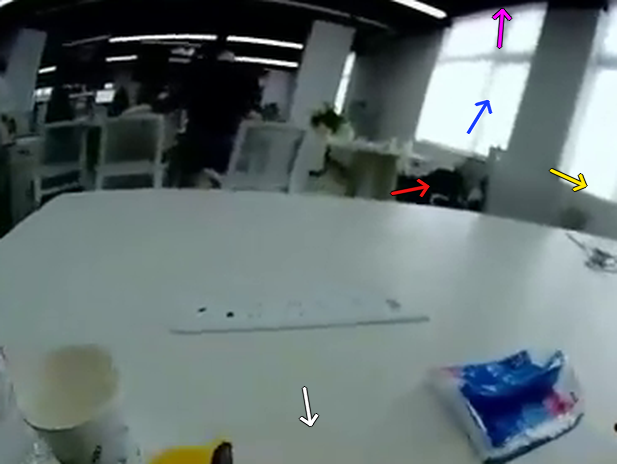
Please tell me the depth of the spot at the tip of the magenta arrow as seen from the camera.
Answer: Around 288 centimeters
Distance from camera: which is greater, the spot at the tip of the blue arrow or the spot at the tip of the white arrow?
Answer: The spot at the tip of the blue arrow
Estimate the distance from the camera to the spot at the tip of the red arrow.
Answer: Around 246 centimeters
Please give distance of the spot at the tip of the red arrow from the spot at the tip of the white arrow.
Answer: Around 243 centimeters
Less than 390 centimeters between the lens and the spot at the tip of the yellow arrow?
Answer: Yes
